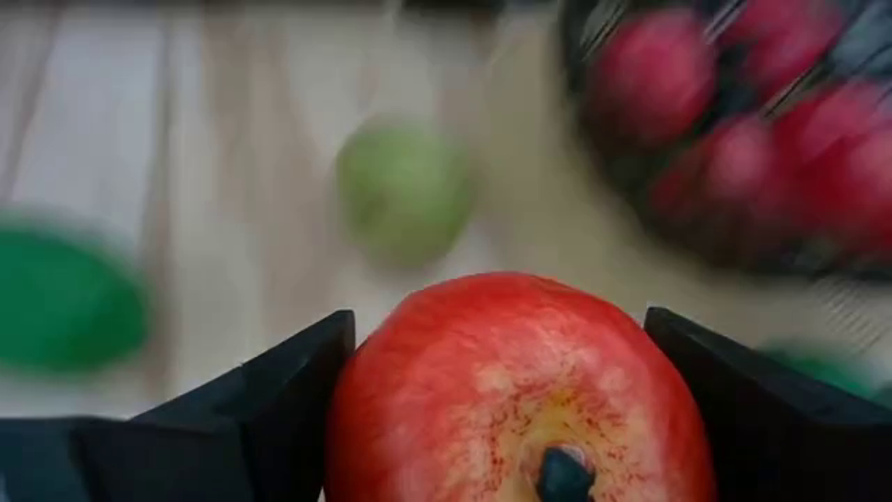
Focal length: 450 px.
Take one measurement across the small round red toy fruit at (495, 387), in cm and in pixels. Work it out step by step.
Real span ~ 6.0 cm
Opposite edges: (336, 387), (686, 387)
Apparent span = 686 - 336 = 350 px
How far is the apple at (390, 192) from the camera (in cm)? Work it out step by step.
Real span ~ 6.9 cm
Opposite edges: (342, 201), (470, 180)
Apparent span = sqrt((470 - 342)**2 + (201 - 180)**2) = 130 px
Distance = focal length * real span / apparent span = 450 * 6.9 / 130 = 23.9 cm
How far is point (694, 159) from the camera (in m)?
0.272
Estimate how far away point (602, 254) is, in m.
0.303
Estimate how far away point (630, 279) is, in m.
0.299
